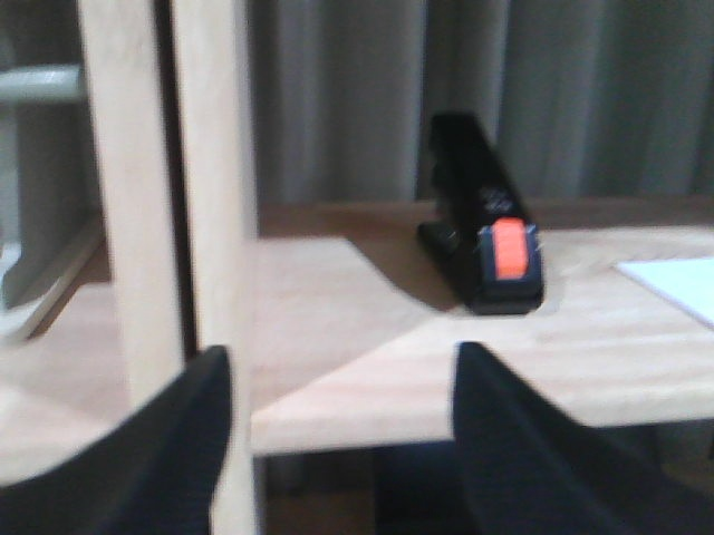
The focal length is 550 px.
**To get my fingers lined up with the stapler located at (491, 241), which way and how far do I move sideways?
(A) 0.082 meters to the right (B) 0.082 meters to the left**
A

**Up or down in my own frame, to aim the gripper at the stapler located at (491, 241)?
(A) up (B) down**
B

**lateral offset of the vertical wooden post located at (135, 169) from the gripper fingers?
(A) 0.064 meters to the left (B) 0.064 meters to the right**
A

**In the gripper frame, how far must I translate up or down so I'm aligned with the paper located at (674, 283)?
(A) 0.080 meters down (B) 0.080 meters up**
A

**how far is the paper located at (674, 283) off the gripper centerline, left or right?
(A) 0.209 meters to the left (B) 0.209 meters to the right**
B

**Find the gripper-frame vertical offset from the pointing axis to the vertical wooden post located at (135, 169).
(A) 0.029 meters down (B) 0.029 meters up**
B

